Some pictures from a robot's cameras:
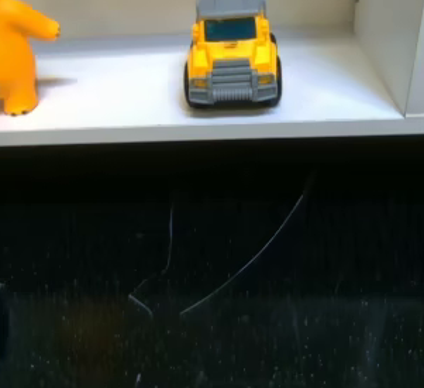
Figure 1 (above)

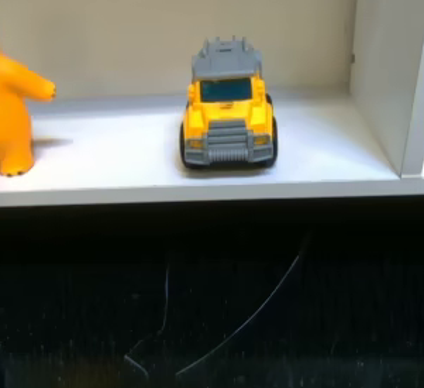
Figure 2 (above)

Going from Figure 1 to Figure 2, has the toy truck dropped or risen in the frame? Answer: dropped
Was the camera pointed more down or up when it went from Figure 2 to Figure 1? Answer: down
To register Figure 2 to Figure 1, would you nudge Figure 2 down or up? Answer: up
